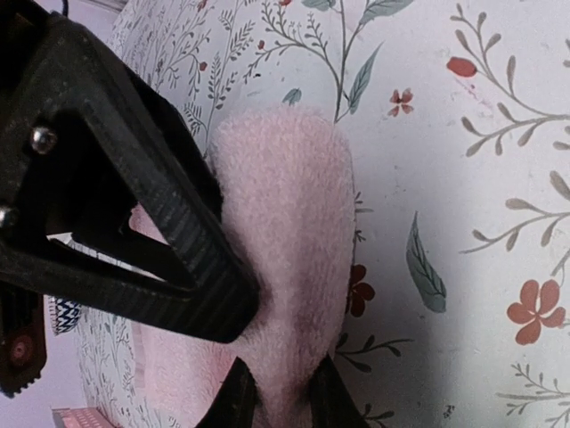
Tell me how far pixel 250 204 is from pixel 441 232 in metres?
0.058

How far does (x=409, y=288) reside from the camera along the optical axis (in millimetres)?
90

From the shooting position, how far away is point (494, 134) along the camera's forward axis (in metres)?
0.075

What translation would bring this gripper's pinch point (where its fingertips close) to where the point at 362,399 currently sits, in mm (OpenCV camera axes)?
(29, 18, 1)

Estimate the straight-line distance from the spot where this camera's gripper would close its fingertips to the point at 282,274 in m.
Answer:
0.036

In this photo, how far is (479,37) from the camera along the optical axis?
3.01 inches

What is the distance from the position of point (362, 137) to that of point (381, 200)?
0.024 metres

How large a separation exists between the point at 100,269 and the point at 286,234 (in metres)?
0.050

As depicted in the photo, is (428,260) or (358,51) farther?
(358,51)

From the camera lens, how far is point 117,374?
0.279 meters

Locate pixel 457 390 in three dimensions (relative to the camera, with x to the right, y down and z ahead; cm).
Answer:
(5.5, 5.7, 7.3)

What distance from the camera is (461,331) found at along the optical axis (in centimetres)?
7.6

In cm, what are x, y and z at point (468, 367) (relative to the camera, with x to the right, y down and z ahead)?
(5.7, 4.8, 7.2)

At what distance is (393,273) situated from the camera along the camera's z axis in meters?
0.094

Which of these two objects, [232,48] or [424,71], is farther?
[232,48]

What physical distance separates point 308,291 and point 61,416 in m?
0.485

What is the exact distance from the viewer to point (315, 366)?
78 millimetres

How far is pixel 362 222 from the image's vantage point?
104 millimetres

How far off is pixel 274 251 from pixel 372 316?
0.044 metres

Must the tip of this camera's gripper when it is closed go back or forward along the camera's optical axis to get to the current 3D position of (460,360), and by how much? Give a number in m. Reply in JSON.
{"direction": "back", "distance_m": 0.019}

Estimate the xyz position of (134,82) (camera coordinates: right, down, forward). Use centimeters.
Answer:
(-4.9, -4.2, 8.7)

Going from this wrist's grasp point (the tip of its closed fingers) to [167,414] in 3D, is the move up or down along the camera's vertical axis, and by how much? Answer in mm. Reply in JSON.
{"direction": "down", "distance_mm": 111}

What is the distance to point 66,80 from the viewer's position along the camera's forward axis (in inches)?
1.89

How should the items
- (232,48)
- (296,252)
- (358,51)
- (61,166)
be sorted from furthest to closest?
(232,48) → (358,51) → (296,252) → (61,166)

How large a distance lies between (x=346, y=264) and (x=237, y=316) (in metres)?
0.044

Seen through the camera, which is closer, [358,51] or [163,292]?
[163,292]

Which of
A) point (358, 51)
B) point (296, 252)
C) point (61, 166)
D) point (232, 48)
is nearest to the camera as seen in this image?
point (61, 166)
